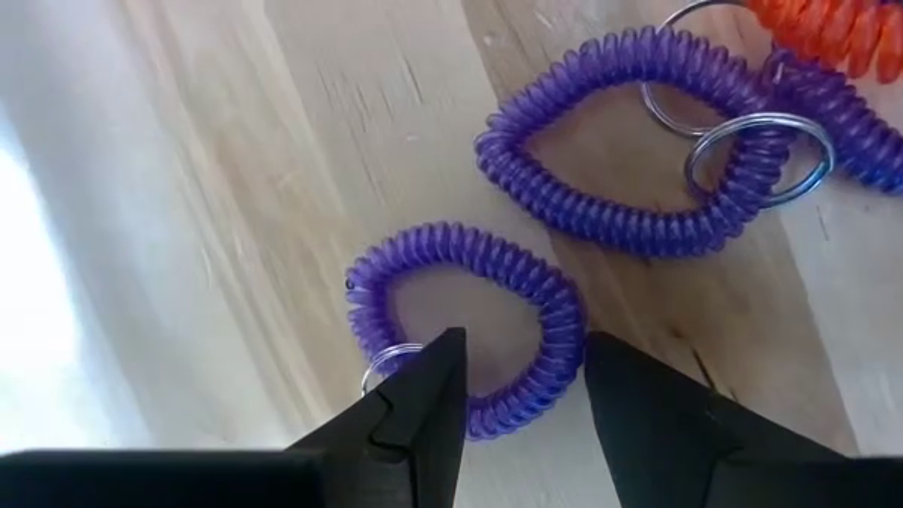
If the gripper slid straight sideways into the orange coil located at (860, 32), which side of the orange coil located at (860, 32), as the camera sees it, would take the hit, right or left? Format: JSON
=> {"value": "left"}
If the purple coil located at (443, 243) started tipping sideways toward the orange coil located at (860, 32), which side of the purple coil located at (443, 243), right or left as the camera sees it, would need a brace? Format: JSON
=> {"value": "right"}
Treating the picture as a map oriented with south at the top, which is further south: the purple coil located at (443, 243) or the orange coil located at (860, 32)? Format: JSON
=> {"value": "the orange coil"}
